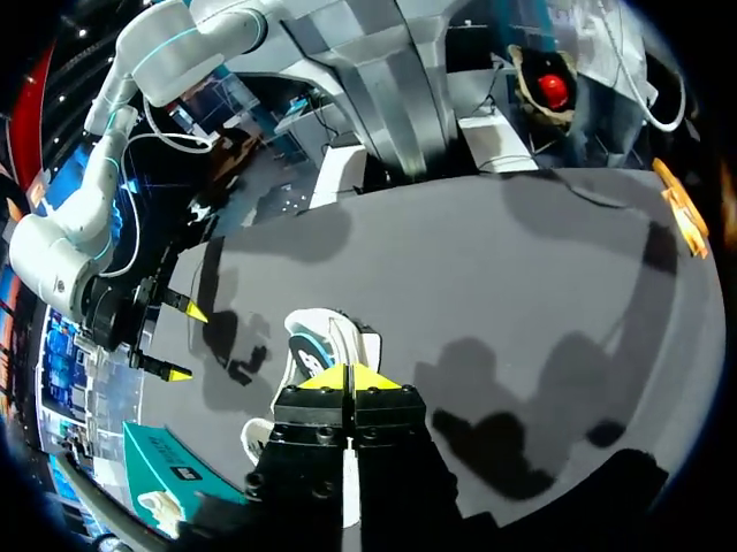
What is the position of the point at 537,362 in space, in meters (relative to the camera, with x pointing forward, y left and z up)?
(0.222, -0.213, -0.106)

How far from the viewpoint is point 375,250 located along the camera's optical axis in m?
0.396

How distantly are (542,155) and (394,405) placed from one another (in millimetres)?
1875

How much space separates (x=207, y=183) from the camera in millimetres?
2864

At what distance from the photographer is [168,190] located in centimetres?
184.1

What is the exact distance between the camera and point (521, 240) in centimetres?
29.6

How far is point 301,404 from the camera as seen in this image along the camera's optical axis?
0.080 meters

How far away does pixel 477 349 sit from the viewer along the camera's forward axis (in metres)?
0.265

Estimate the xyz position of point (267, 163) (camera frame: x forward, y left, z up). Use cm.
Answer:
(263.0, 113.4, 136.9)

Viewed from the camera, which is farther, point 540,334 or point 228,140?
point 228,140

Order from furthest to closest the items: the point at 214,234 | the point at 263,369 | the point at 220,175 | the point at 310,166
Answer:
the point at 220,175, the point at 214,234, the point at 310,166, the point at 263,369

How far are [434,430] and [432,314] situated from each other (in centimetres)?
15.2

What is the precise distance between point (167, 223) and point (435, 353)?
2698mm

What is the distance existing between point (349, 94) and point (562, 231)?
0.628 meters

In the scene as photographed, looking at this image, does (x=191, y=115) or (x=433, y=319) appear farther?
(x=191, y=115)

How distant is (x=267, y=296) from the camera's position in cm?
45.4

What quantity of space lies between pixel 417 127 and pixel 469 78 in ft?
1.522

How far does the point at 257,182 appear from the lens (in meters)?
2.477

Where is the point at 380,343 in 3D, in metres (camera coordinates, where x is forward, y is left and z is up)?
(0.320, -0.028, -0.092)

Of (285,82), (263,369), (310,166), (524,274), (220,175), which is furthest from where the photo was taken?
(220,175)

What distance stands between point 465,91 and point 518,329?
991 millimetres

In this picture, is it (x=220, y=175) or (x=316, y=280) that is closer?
(x=316, y=280)

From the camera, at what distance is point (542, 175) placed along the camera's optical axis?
318mm
